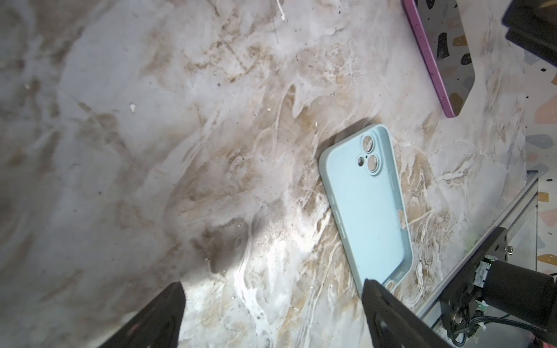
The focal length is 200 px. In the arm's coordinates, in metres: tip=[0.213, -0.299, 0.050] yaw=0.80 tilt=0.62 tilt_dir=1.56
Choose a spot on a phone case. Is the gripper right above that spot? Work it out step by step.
Phone case: at (366, 204)
Where the gripper would land: (243, 261)
Offset right in the image ≈ 0.116 m
Offset up in the image ≈ 0.027 m
Image right, in the arm's axes = (cos(yaw), sin(yaw)) = (cos(0.80), sin(0.80)) = (0.697, 0.717)
Image up, in the arm's axes = (-sin(yaw), cos(yaw)) = (-0.717, 0.697)
Move = offset right × image right + offset up × image up = 0.116 × (0.697, 0.717) + 0.027 × (-0.717, 0.697) = (0.061, 0.102) m
New position = tip + move = (0.213, -0.299) + (0.061, 0.102) = (0.274, -0.197) m
Distance to move = √(0.061² + 0.102²) = 0.119 m
Lined up (within 0.02 m)? 0.119 ≥ 0.02, so no
